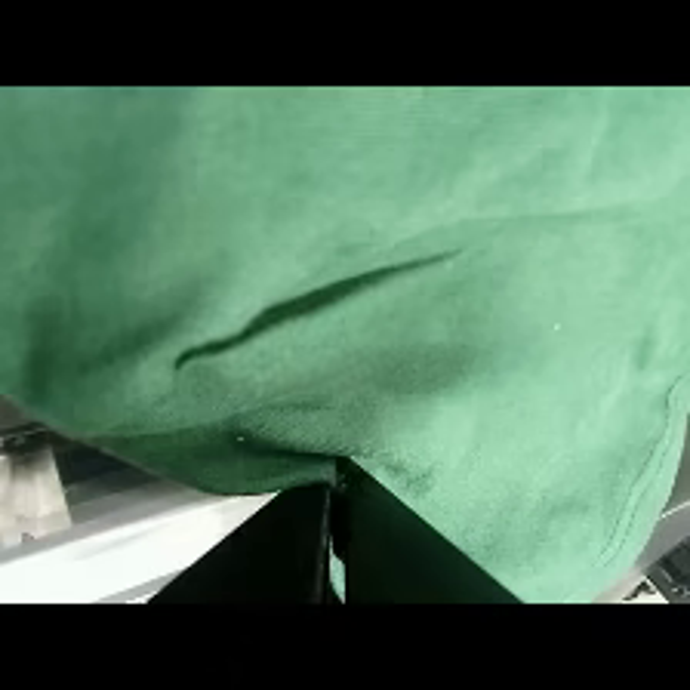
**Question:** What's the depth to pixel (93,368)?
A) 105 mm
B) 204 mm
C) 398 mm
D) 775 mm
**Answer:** A)

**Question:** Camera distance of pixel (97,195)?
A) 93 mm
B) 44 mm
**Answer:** A)

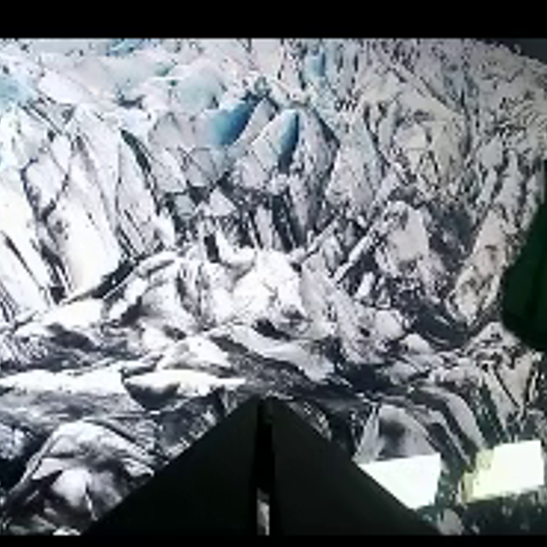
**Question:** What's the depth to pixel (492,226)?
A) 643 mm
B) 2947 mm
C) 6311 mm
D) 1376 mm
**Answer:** A)

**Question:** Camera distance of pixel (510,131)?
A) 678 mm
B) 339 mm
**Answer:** A)

